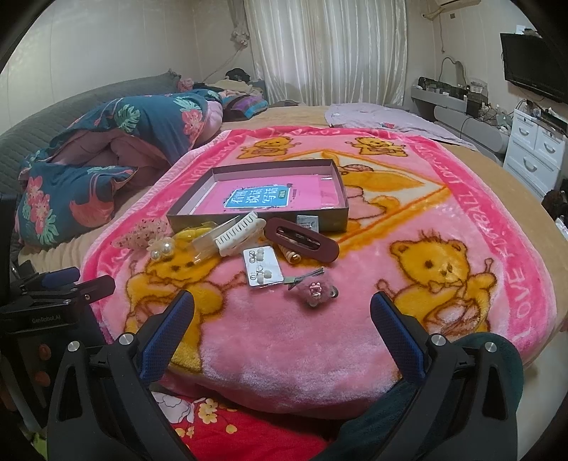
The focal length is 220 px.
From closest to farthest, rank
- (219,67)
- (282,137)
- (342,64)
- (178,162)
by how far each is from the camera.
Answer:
(178,162) < (282,137) < (342,64) < (219,67)

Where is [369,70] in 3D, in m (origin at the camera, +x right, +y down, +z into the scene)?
(1.120, -2.088, 2.054)

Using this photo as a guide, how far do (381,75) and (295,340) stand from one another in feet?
10.230

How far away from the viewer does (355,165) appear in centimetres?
53.4

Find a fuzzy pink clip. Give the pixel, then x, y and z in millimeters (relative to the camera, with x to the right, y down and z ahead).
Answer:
(315, 289), at (34, 57, 215)

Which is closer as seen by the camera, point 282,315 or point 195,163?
point 282,315

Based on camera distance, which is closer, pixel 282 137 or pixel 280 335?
pixel 280 335

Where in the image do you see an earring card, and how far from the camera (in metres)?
(262, 269), 0.260 metres

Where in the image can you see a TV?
(533,64)

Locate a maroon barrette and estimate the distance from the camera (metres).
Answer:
(302, 243), 0.282 metres

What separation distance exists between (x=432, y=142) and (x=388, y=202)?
59.4 cm

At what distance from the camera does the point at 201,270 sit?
0.284 m

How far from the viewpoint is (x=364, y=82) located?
2.177 meters

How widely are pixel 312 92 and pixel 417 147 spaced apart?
91.05 inches

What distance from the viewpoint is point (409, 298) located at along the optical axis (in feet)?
0.721

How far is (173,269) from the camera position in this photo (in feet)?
0.950

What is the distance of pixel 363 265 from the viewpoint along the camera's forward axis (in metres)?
0.265

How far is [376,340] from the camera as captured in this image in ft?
0.644

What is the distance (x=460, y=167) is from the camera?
489 millimetres

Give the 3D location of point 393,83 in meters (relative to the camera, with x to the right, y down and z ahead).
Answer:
(1.485, -1.981, 2.099)

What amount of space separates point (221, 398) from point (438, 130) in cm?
135.3

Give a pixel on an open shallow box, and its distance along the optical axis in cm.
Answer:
[329,170], 48.9 cm
